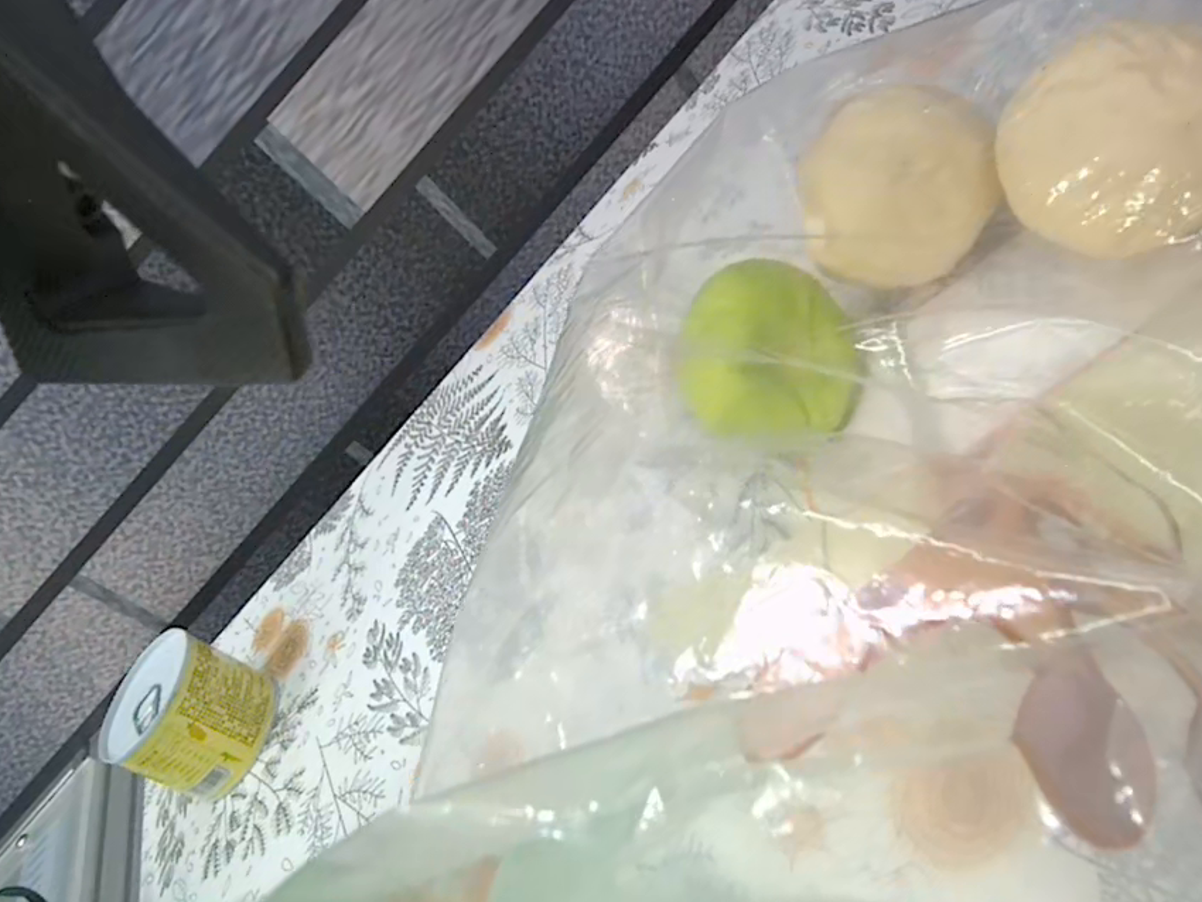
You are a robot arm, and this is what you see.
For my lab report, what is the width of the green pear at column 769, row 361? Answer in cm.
6.9 cm
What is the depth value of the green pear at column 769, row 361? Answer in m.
0.350 m
